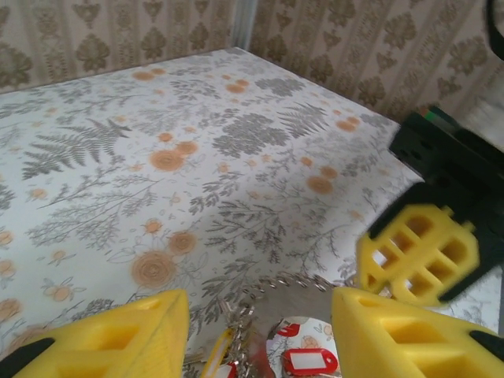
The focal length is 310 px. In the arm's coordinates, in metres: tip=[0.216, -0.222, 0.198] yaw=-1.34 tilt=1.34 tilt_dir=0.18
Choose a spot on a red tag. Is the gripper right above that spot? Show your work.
Red tag: at (300, 361)
Where the gripper would land: below the picture
Error right in the picture: about 0.070 m
Error up in the picture: about 0.057 m
Picture right, in the arm's axes = (cos(yaw), sin(yaw)) = (cos(-1.34), sin(-1.34)) = (0.229, -0.973)
Picture up, in the arm's axes = (-sin(yaw), cos(yaw)) = (0.973, 0.229)
Move = error right * picture right + error up * picture up = 0.070 * (0.229, -0.973) + 0.057 * (0.973, 0.229) = (0.071, -0.055) m
Target = tip + move = (0.216, -0.222) + (0.071, -0.055) = (0.287, -0.277) m
Distance to move = sqrt(0.071^2 + (-0.055)^2) = 0.090 m
Lined up (within 0.02 m)? 0.090 >= 0.02, so no
